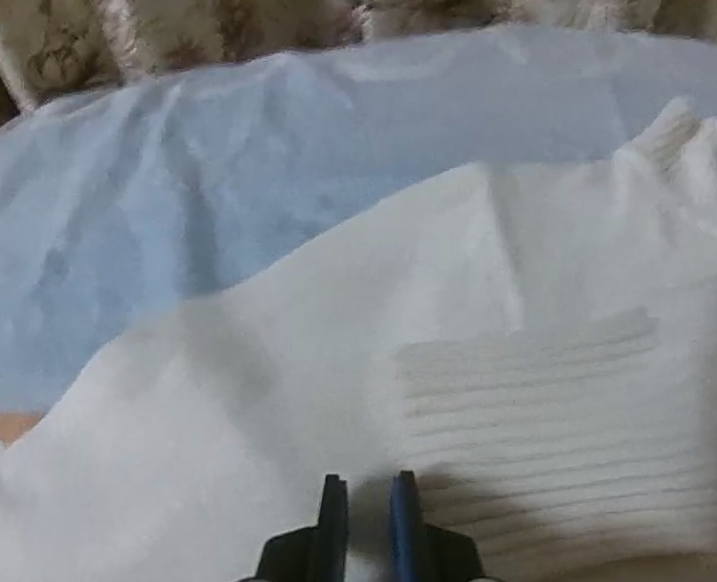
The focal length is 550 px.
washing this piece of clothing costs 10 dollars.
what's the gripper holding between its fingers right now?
nothing in its grip
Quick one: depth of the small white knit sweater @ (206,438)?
Around 13.9 cm
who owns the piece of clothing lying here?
i can't tell who owns it from a photo.
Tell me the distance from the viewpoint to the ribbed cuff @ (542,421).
Around 13.5 cm
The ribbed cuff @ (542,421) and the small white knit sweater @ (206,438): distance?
Around 9.0 cm
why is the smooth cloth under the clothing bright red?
it's not red, it's light blue
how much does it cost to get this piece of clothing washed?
it costs 10 dollars to wash.
